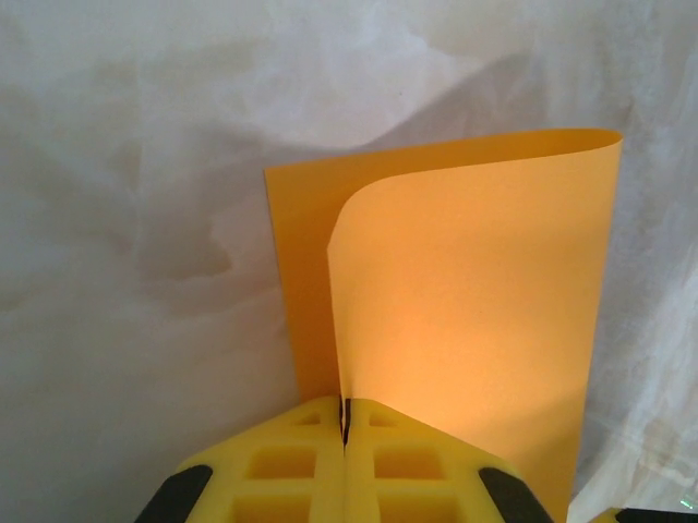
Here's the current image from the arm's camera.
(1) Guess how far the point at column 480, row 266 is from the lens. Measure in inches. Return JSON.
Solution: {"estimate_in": 4.4}
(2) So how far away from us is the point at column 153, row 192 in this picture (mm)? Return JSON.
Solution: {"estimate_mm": 66}
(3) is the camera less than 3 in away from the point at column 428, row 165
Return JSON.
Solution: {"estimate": false}
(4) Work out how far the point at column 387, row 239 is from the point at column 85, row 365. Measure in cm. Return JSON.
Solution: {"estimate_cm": 6.1}
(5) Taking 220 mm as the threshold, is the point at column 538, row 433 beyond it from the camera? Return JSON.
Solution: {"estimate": false}
